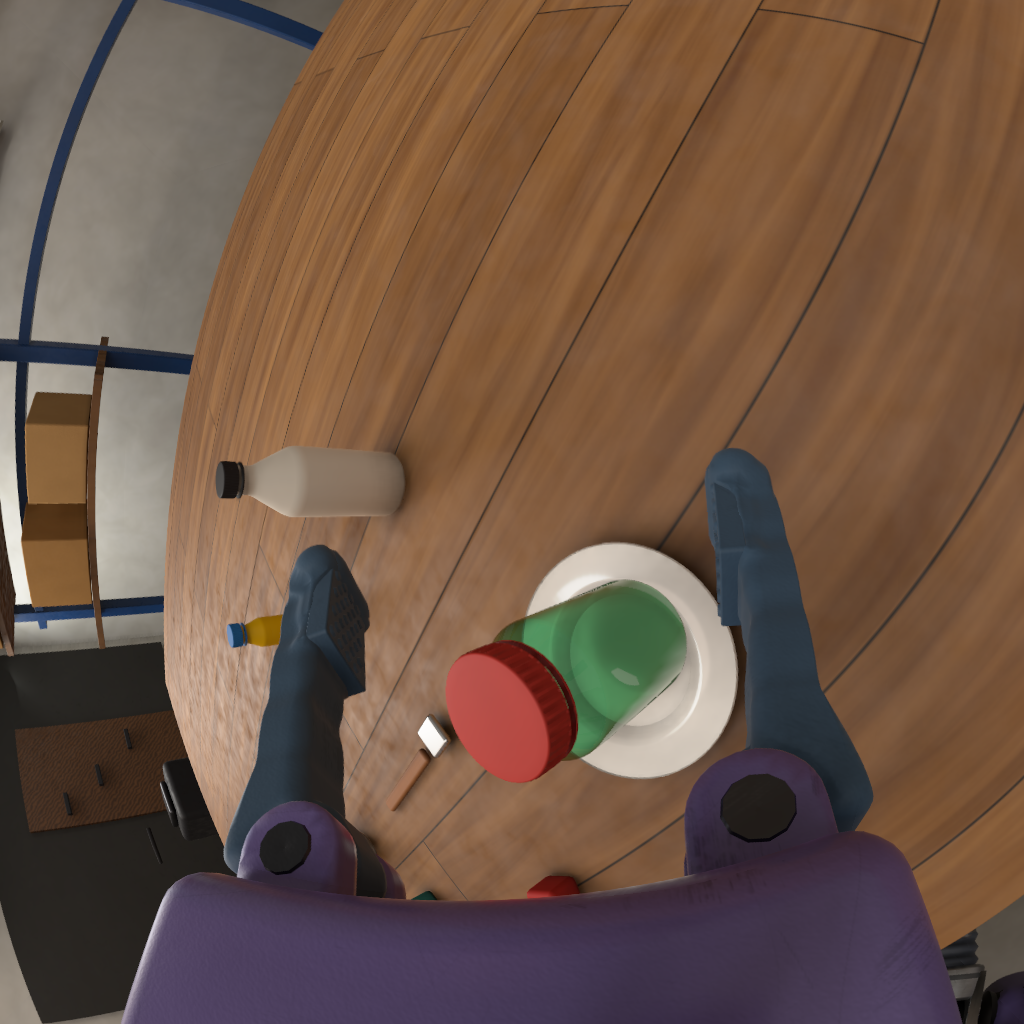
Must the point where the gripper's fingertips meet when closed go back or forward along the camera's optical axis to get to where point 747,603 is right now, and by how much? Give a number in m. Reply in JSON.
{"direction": "back", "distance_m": 0.053}

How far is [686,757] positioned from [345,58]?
1.290 m

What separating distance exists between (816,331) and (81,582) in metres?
3.530

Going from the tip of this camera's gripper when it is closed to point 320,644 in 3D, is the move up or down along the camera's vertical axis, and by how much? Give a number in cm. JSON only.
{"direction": "down", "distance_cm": 2.2}

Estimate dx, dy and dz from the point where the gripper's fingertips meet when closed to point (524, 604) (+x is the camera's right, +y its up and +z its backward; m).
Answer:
(0.007, -0.065, -0.248)

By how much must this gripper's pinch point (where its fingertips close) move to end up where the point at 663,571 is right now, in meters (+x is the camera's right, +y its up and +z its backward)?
(0.088, -0.028, -0.152)

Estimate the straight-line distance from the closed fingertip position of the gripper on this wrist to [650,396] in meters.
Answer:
0.212

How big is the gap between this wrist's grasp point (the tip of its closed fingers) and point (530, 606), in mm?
229

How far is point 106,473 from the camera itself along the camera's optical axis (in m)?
3.430

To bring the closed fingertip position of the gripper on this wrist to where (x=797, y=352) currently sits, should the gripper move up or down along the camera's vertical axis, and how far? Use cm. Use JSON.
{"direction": "up", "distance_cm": 10.0}

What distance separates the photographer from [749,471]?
0.109m

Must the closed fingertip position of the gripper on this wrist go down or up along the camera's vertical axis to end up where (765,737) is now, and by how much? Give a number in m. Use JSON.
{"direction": "down", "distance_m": 0.023}

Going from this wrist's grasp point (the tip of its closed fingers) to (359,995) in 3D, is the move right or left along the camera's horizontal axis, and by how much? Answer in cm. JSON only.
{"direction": "left", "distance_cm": 1.7}

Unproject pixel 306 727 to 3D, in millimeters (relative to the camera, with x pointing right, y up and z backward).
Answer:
(-39, -41, -82)

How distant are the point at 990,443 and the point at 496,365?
0.360m

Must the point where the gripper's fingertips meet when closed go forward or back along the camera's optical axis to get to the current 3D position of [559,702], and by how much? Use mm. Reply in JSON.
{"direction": "forward", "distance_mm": 66}

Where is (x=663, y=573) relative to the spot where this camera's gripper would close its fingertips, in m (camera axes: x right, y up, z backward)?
(0.088, -0.029, -0.152)

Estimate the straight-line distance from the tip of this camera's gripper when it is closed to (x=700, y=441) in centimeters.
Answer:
19.6

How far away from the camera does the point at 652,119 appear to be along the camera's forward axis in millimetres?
290

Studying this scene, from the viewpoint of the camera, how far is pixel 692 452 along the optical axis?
291mm
